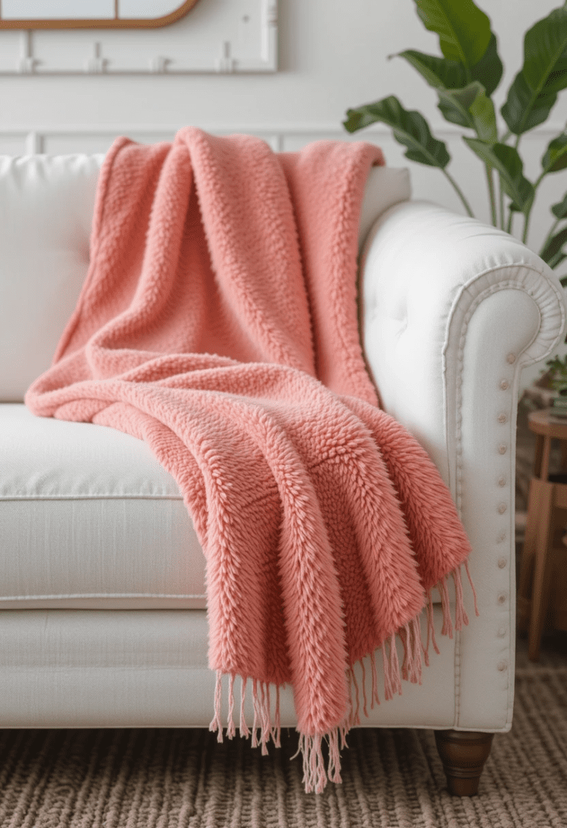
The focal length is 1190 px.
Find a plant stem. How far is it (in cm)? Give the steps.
Position in the image: (491, 192)
Edge pixels: (488, 164), (495, 226)
Apparent span = sqrt((495 - 488)**2 + (226 - 164)**2) = 62 px
True span ~ 11.7 cm
Depth = focal length * true span / apparent span = 1190 * 11.7 / 62 = 224.6 cm
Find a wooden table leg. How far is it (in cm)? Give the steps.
Position in the image: (541, 568)
Edge pixels: (534, 660), (546, 482)
Apparent span = sqrt((546 - 534)**2 + (660 - 482)**2) = 178 px
True span ~ 29.1 cm
Depth = focal length * true span / apparent span = 1190 * 29.1 / 178 = 194.5 cm
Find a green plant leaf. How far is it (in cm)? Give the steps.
Position in the image: (456, 69)
Edge pixels: (389, 59), (501, 71)
Apparent span = sqrt((501 - 389)**2 + (71 - 59)**2) = 113 px
True span ~ 19.9 cm
Depth = focal length * true span / apparent span = 1190 * 19.9 / 113 = 209.6 cm
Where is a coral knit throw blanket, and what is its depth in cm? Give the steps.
Position in the image: (264, 415)
Edge pixels: (180, 133), (339, 778)
Apparent span = sqrt((339 - 180)**2 + (778 - 133)**2) = 664 px
True span ~ 90.0 cm
Depth = focal length * true span / apparent span = 1190 * 90.0 / 664 = 161.3 cm
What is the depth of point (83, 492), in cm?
148.6
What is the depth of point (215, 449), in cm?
146.6
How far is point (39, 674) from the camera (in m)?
1.504
